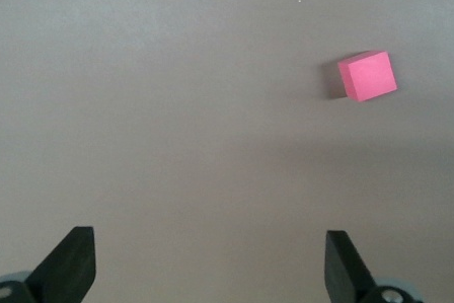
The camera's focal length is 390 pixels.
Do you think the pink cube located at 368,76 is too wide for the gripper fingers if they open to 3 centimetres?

yes

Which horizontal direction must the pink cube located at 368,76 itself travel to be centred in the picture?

left

